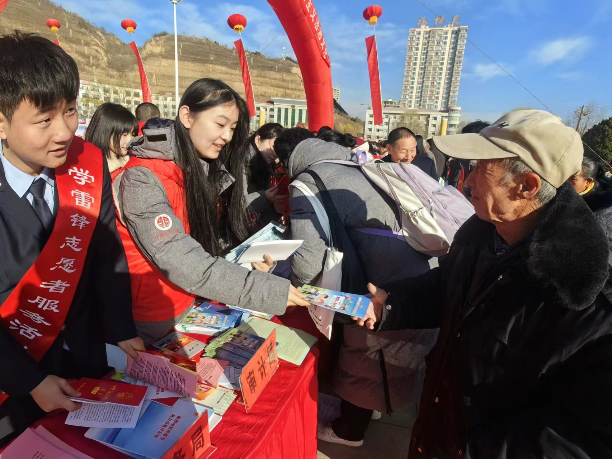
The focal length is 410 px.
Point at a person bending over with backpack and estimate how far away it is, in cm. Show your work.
Position in the image: (375, 265)
Edge pixels: (306, 130), (387, 412)
Apparent span = √((387 - 306)² + (412 - 130)²) = 293 px
True span ≈ 98.4 cm
Distance = focal length × true span / apparent span = 410 × 98.4 / 293 = 137.7 cm
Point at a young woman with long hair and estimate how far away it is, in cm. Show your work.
Position in the image: (192, 214)
Edge pixels: (179, 321), (192, 84)
Apparent span = √((192 - 179)² + (321 - 84)²) = 237 px
True span ≈ 66.8 cm
Distance = focal length × true span / apparent span = 410 × 66.8 / 237 = 115.6 cm
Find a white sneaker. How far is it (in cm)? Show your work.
Position in the image: (334, 438)
Edge pixels: (316, 431), (360, 445)
Apparent span = √((360 - 316)² + (445 - 431)²) = 46 px
True span ≈ 18.1 cm
Distance = focal length × true span / apparent span = 410 × 18.1 / 46 = 161.3 cm
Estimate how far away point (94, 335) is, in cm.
105.1
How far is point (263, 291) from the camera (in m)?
1.120
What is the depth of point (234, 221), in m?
1.551
